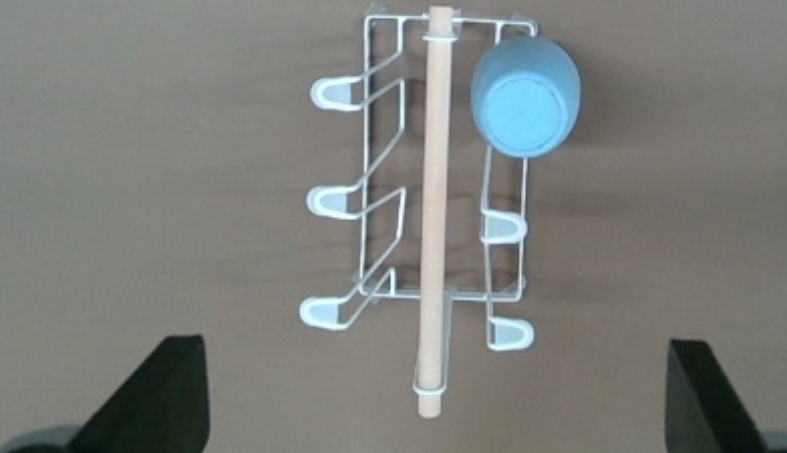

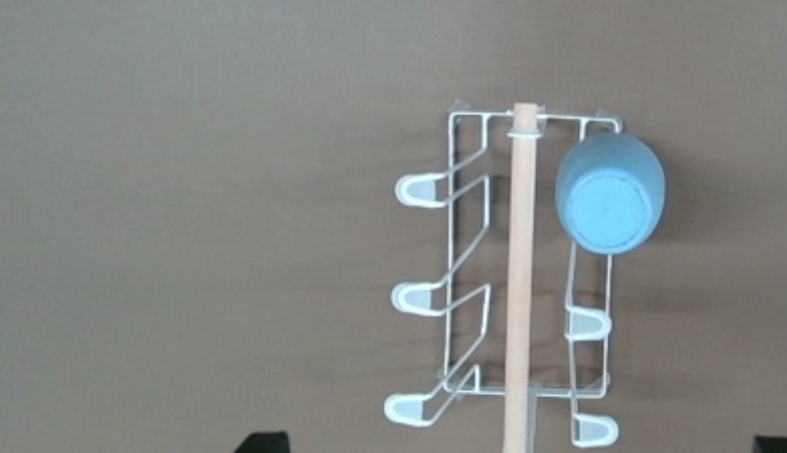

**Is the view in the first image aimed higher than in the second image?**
No

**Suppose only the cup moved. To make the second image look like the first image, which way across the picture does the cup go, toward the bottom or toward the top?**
Toward the top

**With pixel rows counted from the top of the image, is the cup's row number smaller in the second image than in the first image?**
No

